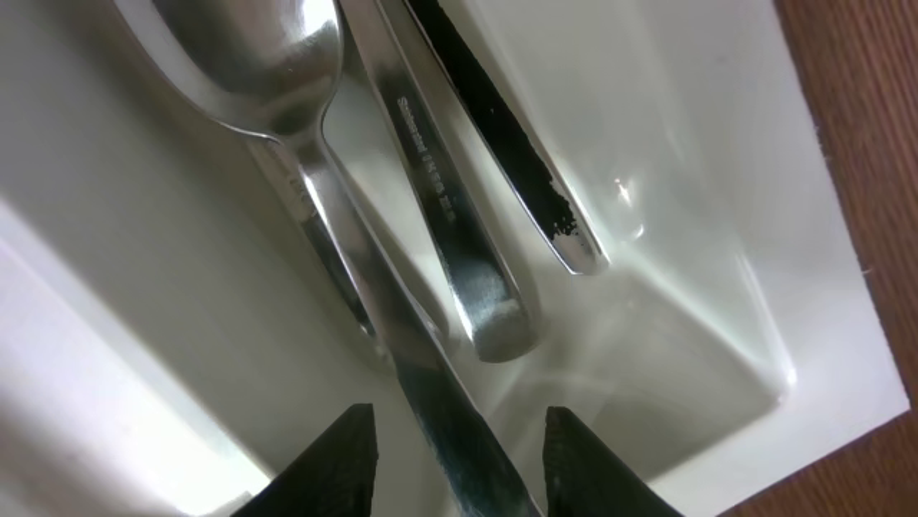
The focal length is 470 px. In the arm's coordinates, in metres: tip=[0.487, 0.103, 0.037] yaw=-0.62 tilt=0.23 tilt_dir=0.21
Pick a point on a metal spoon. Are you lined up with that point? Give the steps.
Metal spoon: at (247, 52)
Going straight down, the gripper lands at: (445, 393)
Gap right in the image ~ -0.041 m
Gap up in the image ~ 0.075 m
Image right, in the arm's axes = (cos(yaw), sin(yaw)) = (cos(-0.62), sin(-0.62)) = (0.814, -0.581)
Image up, in the arm's axes = (-sin(yaw), cos(yaw)) = (0.581, 0.814)
Move = gap right * image right + gap up * image up = -0.041 * (0.814, -0.581) + 0.075 * (0.581, 0.814) = (0.010, 0.085) m
Goal = tip + move = (0.487, 0.103) + (0.010, 0.085) = (0.497, 0.188) m
Distance to move = sqrt(0.010**2 + 0.085**2) = 0.086 m
Lined up (within 0.02 m)? 0.086 >= 0.02, so no
